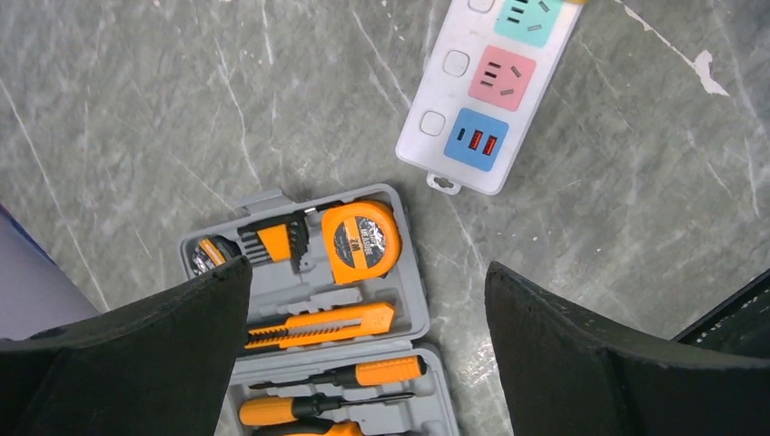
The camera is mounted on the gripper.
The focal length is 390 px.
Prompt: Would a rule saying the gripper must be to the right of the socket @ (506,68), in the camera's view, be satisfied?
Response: No

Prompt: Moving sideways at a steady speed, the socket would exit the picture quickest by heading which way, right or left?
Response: Right

